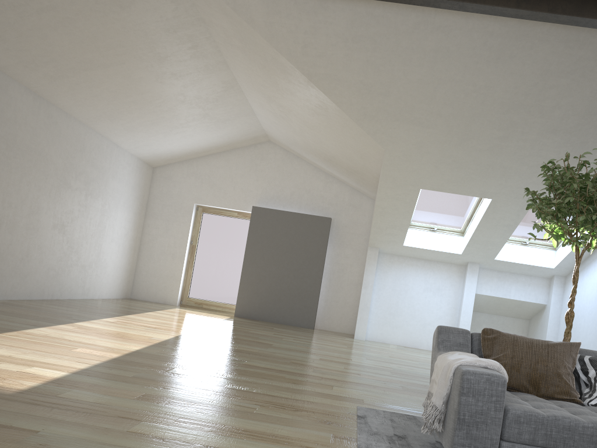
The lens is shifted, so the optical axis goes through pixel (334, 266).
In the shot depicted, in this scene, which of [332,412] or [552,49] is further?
[552,49]

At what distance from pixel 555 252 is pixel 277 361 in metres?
6.10

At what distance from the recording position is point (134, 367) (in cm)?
384

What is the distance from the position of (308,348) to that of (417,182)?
284 cm

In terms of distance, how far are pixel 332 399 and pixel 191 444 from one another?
1607 mm

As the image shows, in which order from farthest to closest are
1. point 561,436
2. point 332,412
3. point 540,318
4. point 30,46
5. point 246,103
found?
point 540,318 > point 246,103 > point 30,46 > point 332,412 > point 561,436

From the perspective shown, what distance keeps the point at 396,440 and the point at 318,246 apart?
750cm

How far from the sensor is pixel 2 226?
6.61 metres

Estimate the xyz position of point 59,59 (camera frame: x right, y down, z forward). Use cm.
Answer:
(-330, -249, 621)

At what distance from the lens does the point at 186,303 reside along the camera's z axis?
35.6ft

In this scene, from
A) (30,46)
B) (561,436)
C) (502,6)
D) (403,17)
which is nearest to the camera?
(561,436)

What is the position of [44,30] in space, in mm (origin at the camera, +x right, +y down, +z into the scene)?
(-3147, -2560, 5609)

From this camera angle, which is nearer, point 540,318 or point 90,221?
point 90,221

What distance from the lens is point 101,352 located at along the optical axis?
4.26m

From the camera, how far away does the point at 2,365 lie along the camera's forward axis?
3.28m

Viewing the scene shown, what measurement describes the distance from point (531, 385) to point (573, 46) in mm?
3795

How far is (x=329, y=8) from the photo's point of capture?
5.09 m

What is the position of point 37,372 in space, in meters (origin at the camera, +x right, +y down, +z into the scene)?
(-1.86, 0.66, 3.24)

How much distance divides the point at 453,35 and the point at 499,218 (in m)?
3.53

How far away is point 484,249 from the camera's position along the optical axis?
29.3 feet

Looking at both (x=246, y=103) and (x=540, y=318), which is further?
(x=540, y=318)

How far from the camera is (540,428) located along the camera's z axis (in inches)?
88.4

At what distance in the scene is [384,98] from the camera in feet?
19.9
